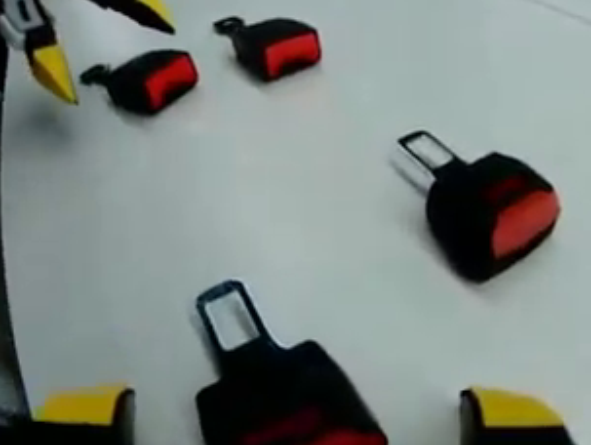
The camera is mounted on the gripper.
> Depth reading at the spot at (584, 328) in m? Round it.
About 0.14 meters.
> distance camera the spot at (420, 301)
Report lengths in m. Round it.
The depth is 0.16 meters.
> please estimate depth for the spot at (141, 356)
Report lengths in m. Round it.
0.16 meters or so.
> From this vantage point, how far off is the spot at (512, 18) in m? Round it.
0.35 meters, roughly.
